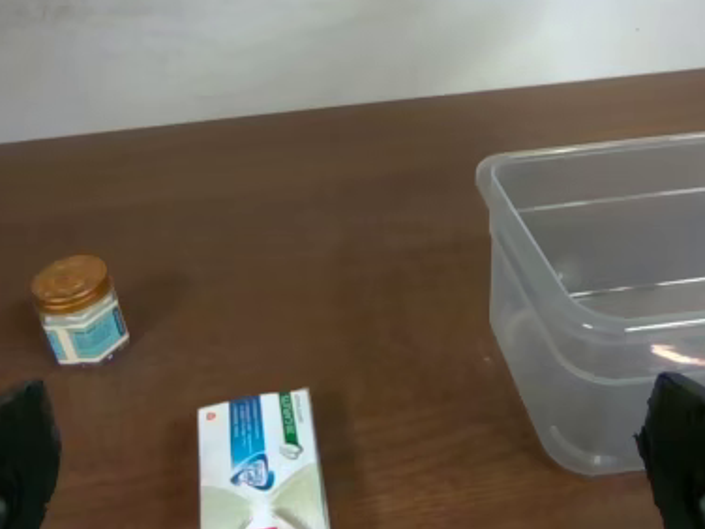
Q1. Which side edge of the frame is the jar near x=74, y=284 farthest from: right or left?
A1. Right

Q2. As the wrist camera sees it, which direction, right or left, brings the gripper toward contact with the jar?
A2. Left

